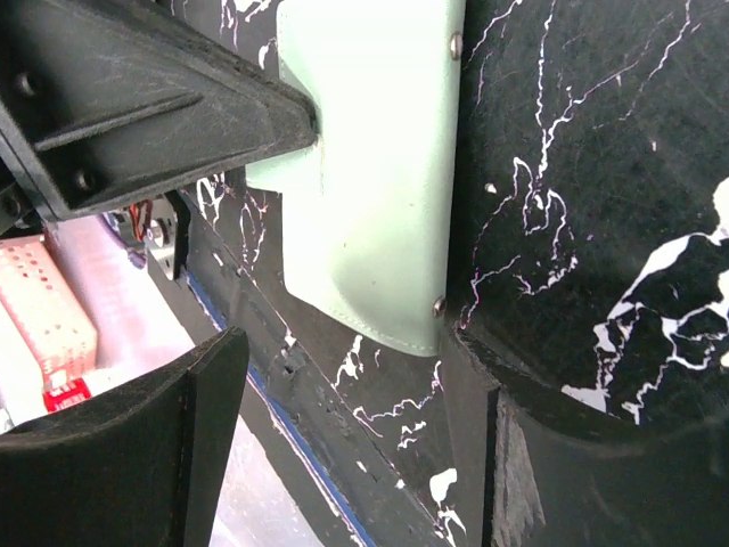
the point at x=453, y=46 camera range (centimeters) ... 13
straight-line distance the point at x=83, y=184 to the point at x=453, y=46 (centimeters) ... 12
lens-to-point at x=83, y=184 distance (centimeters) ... 15
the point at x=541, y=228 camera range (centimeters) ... 14
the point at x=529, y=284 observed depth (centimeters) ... 14
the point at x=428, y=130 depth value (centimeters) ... 14
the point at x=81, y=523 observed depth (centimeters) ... 6
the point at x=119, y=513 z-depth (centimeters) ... 7
